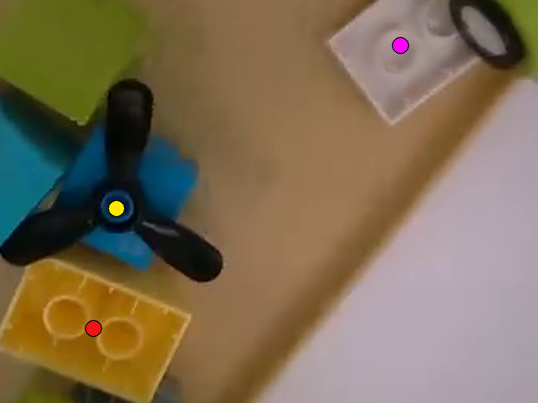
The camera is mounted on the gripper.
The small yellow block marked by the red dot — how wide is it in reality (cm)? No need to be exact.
~3 cm.
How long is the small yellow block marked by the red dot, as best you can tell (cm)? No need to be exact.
~5 cm.
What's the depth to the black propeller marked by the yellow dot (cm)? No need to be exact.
~17 cm.
